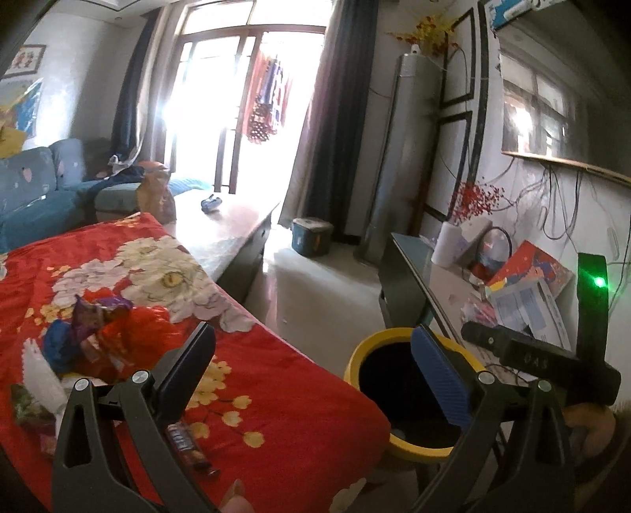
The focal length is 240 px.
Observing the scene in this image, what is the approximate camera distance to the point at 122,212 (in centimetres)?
135.4

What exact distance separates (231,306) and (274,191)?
2512 millimetres

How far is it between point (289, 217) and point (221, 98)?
1.540 metres

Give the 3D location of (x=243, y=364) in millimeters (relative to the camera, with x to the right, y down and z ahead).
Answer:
(-75, 112, 232)

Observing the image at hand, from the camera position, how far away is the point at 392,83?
1.543 metres

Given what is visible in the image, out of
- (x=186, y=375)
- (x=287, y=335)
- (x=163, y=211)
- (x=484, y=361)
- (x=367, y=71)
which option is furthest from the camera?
(x=367, y=71)

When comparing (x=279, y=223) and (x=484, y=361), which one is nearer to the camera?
(x=484, y=361)

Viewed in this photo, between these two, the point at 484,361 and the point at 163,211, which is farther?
the point at 163,211

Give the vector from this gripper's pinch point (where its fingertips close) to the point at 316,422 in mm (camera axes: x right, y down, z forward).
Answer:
(2, 112, 51)

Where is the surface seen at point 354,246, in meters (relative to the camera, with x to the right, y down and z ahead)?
(0.369, -0.112, 2.218)

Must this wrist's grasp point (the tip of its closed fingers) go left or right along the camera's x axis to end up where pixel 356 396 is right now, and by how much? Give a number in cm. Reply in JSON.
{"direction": "right", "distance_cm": 4.3}

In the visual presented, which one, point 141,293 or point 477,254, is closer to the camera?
point 141,293

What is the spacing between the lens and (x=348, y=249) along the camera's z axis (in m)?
2.167

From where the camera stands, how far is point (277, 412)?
18.7 cm

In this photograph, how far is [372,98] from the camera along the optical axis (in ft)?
5.519

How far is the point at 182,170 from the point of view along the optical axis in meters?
2.328

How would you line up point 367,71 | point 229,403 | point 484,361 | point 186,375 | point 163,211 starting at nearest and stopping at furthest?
point 186,375, point 229,403, point 484,361, point 163,211, point 367,71

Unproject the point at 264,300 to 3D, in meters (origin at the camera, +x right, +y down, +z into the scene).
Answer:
(-0.277, 0.228, 1.316)

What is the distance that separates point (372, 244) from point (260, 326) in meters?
1.707

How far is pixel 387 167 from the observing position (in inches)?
66.59

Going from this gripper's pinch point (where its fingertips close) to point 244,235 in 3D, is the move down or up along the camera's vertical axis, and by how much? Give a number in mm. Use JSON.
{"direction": "up", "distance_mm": 133}

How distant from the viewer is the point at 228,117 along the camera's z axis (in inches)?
80.73

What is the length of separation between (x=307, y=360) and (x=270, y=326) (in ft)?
3.028

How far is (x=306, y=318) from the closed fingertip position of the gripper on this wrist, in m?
1.138

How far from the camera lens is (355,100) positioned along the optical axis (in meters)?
1.676

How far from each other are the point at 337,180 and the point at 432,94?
3.636 ft

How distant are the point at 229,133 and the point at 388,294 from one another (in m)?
2.144
